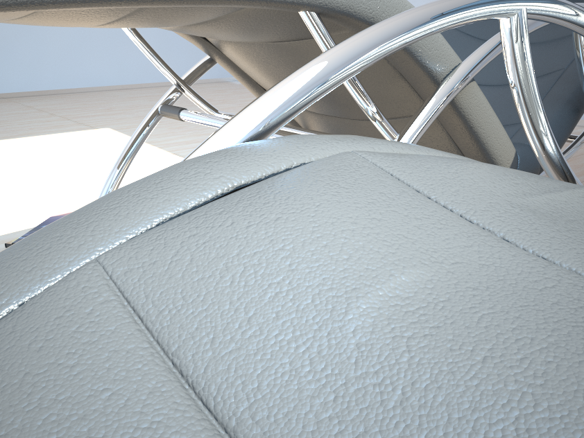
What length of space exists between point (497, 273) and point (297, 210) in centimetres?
11

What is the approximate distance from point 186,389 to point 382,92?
975 millimetres

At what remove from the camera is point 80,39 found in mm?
5363

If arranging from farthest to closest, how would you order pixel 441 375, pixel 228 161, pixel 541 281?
1. pixel 228 161
2. pixel 541 281
3. pixel 441 375

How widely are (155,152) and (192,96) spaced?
1.61 meters

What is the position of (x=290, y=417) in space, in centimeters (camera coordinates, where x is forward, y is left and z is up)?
(23, 0, -7)

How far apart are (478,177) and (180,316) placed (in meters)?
0.24

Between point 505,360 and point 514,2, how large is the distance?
578mm

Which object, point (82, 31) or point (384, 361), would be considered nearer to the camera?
point (384, 361)

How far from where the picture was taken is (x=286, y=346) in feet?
0.85

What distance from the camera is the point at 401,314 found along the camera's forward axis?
26 centimetres

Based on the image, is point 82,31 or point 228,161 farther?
point 82,31

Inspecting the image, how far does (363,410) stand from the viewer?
0.23 metres

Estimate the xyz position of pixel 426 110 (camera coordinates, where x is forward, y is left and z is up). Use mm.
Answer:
(978, -217, 175)

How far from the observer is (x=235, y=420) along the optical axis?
240mm

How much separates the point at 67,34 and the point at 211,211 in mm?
5506

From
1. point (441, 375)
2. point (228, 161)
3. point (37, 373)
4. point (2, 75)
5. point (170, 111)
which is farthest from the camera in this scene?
point (2, 75)

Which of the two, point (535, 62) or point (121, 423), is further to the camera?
point (535, 62)

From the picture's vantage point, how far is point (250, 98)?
509 cm

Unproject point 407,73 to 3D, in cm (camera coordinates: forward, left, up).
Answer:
(105, -20, 25)

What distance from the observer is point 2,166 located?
109 inches

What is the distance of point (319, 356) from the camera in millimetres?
253

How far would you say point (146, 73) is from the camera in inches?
229
